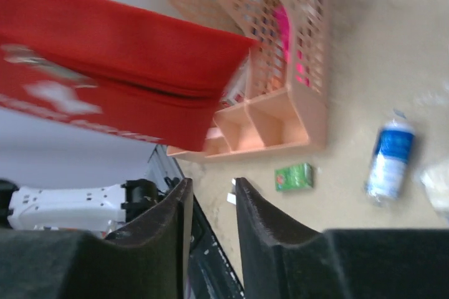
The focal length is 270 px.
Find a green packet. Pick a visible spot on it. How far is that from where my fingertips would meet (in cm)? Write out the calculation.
Where the fingertips would meet: pixel (214, 181), depth ≈ 15.0 cm
Green packet: pixel (294, 177), depth ≈ 39.7 cm
Forward = object depth − fingertip depth = 39.7 − 15.0 = 24.7 cm
Right of the fingertips ≈ 11.4 cm
Down from the fingertips ≈ 1.9 cm
Total distance = √(forward² + right² + down²) = √(24.7² + 11.4² + 1.9²) = 27.3 cm
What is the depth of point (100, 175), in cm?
83.8
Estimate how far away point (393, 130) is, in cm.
29.5
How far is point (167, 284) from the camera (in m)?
0.069
